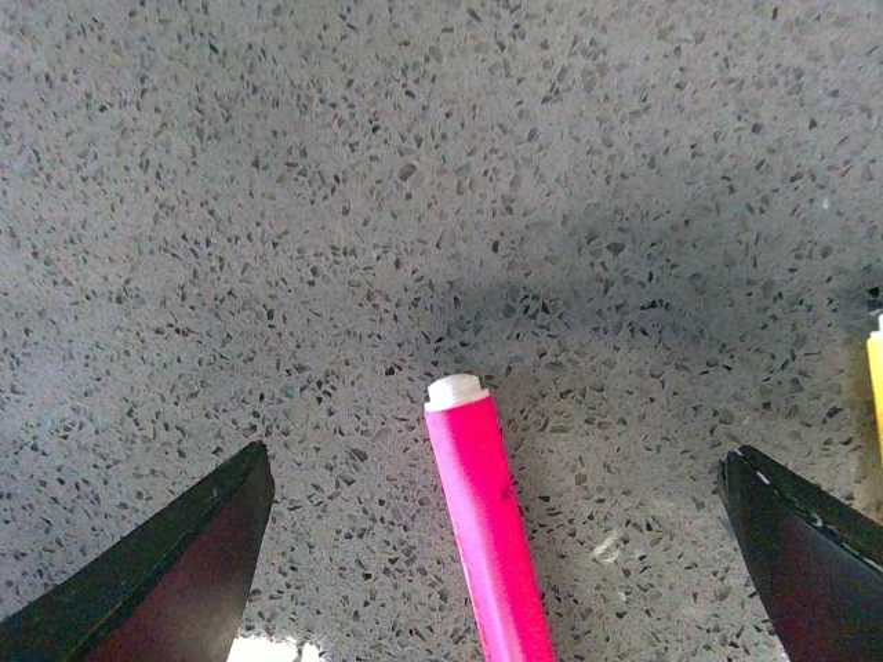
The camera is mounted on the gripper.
Prompt: What is the distance that the fingertips are from the pink pen seen at (x=461, y=413)? No need to be exact.
Response: 2cm.

